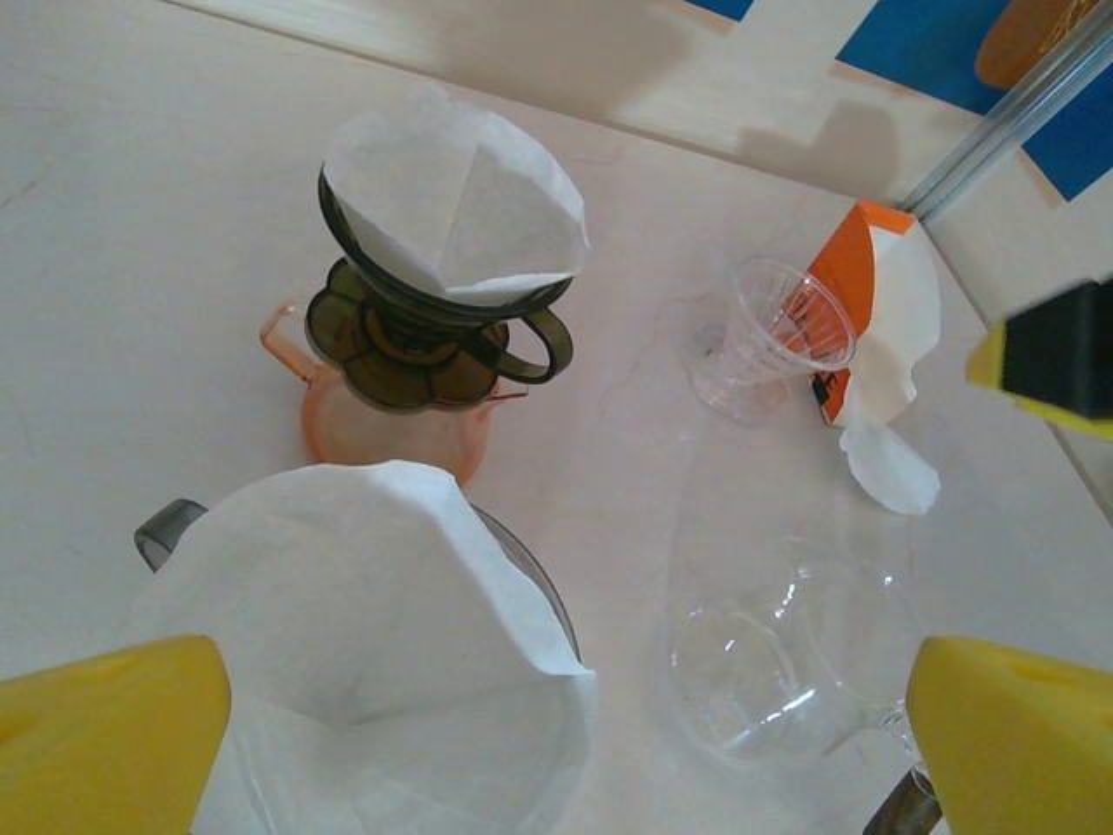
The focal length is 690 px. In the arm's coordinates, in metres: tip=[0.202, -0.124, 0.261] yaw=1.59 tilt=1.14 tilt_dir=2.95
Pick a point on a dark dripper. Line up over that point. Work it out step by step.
Dark dripper: at (169, 522)
Going straight down, the gripper lands at: (393, 791)
Gap right in the image ~ -0.068 m
Gap up in the image ~ 0.050 m
Image right, in the arm's axes = (cos(yaw), sin(yaw)) = (cos(1.59), sin(1.59)) = (-0.019, 1.000)
Image up, in the arm's axes = (-sin(yaw), cos(yaw)) = (-1.000, -0.019)
Move = gap right * image right + gap up * image up = -0.068 * (-0.019, 1.000) + 0.050 * (-1.000, -0.019) = (-0.049, -0.069) m
Goal = tip + move = (0.202, -0.124) + (-0.049, -0.069) = (0.153, -0.193) m
Distance to move = sqrt((-0.049)**2 + (-0.069)**2) = 0.085 m
Lined up already (within 0.02 m)? 0.085 >= 0.02, so no
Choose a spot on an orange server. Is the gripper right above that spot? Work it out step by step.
Orange server: at (393, 442)
Going straight down, the gripper lands at: (393, 791)
Gap right in the image ~ 0.001 m
Gap up in the image ~ 0.188 m
Image right, in the arm's axes = (cos(yaw), sin(yaw)) = (cos(1.59), sin(1.59)) = (-0.019, 1.000)
Image up, in the arm's axes = (-sin(yaw), cos(yaw)) = (-1.000, -0.019)
Move = gap right * image right + gap up * image up = 0.001 * (-0.019, 1.000) + 0.188 * (-1.000, -0.019) = (-0.188, -0.003) m
Goal = tip + move = (0.202, -0.124) + (-0.188, -0.003) = (0.014, -0.127) m
Distance to move = sqrt((-0.188)**2 + (-0.003)**2) = 0.188 m
Lined up (within 0.02 m)? 0.188 >= 0.02, so no
